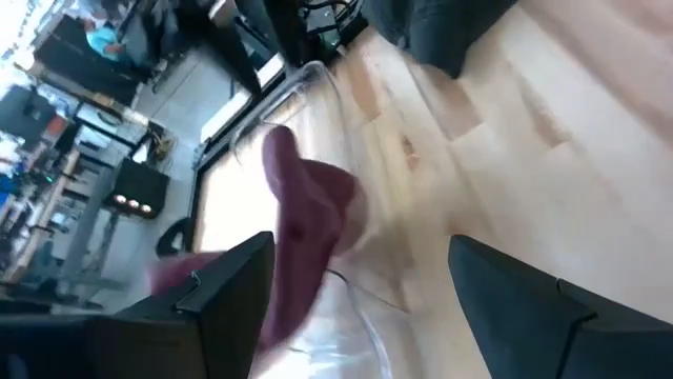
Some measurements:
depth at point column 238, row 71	263 mm.
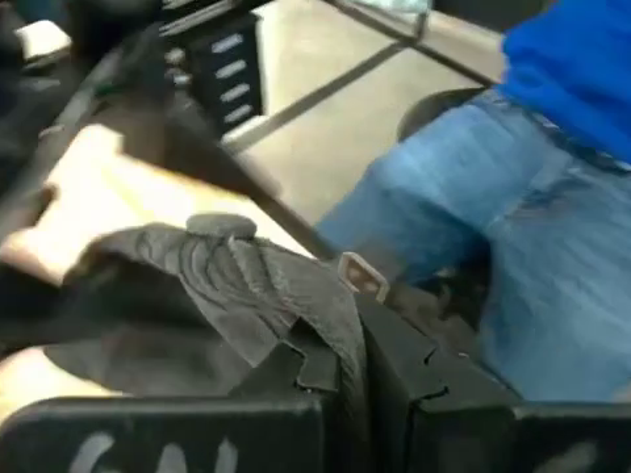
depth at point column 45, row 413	34 mm.
